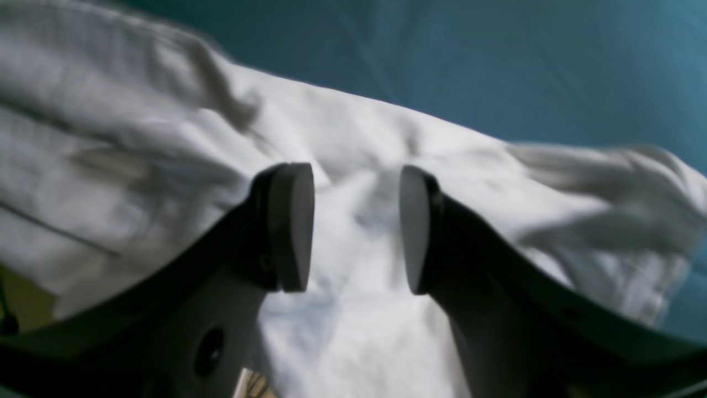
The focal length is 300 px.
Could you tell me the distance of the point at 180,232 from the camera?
7.76 inches

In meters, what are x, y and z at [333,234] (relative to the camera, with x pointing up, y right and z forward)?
(-0.024, -0.014, 0.206)

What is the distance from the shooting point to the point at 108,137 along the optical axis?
0.703 feet

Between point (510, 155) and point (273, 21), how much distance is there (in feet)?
0.670

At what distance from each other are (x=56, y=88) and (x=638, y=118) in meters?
0.445

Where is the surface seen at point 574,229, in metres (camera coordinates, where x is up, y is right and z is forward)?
(-0.021, 0.151, 0.206)

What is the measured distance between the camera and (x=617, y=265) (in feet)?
0.650

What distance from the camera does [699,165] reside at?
9.17 inches

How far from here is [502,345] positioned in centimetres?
6.4

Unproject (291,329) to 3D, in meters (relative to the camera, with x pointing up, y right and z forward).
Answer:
(-0.085, -0.040, 0.198)

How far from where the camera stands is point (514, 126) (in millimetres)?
230

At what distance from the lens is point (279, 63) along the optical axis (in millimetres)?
230

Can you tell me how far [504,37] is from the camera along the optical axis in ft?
0.775

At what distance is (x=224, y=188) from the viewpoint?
19.5 cm

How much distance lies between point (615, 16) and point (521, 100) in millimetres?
111

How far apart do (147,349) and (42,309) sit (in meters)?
0.234

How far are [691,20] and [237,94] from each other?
376mm

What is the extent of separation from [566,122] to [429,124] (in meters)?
0.108
